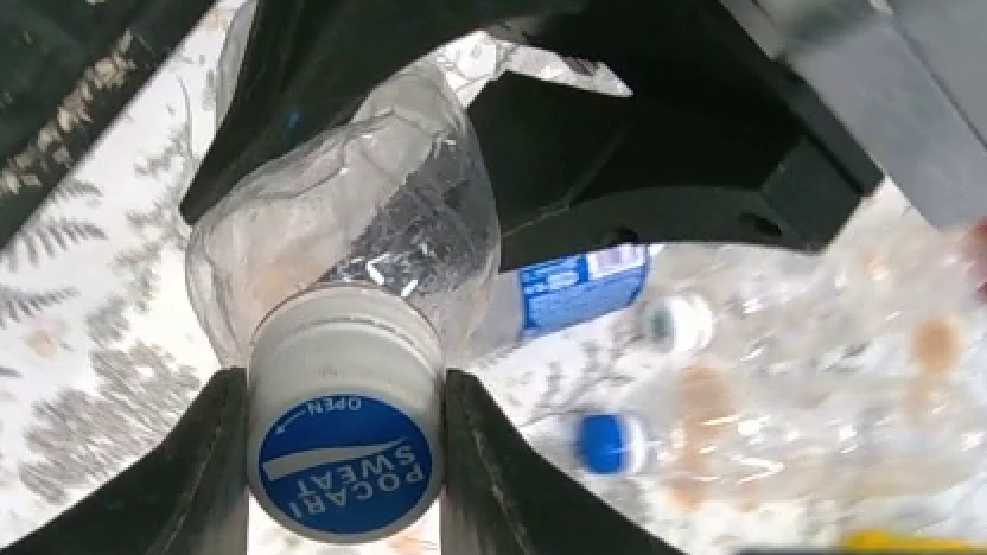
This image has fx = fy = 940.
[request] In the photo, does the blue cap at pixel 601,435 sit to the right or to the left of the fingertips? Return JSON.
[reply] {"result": "right"}
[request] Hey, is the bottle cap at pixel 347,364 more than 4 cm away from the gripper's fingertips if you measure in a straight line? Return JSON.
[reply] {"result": false}
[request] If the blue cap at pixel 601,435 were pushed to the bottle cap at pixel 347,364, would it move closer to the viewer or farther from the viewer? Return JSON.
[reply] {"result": "closer"}
